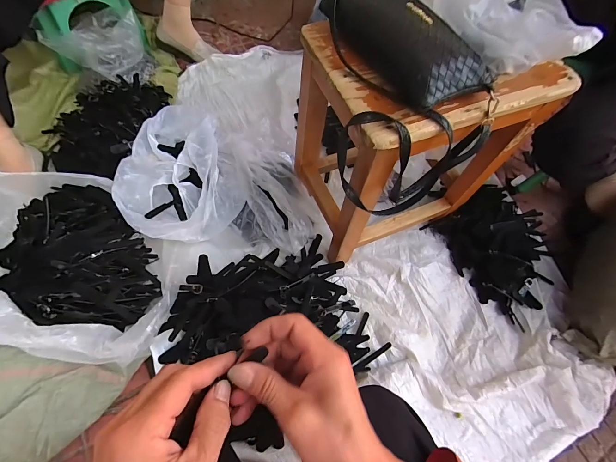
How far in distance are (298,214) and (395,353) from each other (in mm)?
328

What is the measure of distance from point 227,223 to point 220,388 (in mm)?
463

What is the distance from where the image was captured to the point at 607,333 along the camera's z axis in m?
0.570

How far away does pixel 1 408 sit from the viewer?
44.0cm

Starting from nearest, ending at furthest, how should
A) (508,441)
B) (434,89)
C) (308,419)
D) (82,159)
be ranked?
(308,419)
(434,89)
(508,441)
(82,159)

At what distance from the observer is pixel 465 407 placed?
0.537 m

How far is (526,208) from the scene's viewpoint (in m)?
0.802

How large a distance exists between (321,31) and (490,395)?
650mm

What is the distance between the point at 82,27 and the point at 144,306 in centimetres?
80.6

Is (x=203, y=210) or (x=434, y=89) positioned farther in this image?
(x=203, y=210)

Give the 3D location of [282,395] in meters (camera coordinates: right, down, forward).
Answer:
(-0.017, 0.109, 0.199)

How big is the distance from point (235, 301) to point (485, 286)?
1.736ft

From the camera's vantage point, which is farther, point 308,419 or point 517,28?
point 517,28

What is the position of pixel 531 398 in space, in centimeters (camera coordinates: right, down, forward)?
(41.6, 31.1, 56.1)

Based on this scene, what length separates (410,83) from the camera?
0.333 meters

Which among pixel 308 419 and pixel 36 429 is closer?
pixel 308 419

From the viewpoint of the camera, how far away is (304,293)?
57.5cm

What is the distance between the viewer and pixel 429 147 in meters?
0.382

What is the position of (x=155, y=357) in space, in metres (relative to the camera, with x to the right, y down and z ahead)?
(-0.268, 0.223, 0.532)

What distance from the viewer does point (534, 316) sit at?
63.7cm

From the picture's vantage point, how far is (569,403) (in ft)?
1.831

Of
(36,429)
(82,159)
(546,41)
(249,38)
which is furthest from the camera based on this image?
(249,38)

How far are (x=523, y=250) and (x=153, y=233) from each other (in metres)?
0.795
